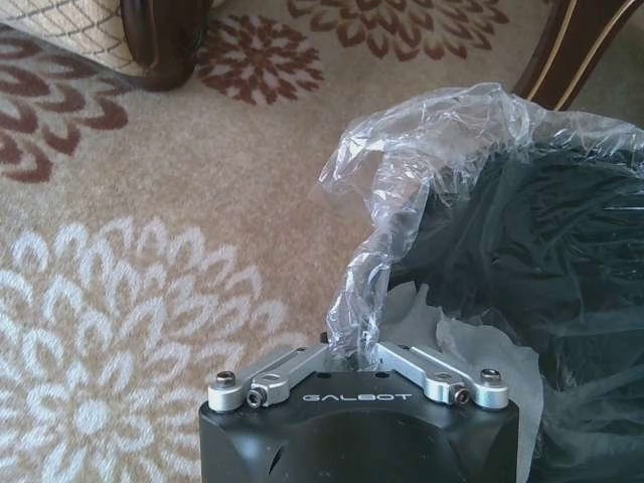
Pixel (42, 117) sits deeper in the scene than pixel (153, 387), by 12 cm.
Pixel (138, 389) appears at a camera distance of 40 cm.
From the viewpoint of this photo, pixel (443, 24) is 82 cm away.
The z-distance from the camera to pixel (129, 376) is 41 cm.
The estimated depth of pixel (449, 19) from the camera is 83 cm.
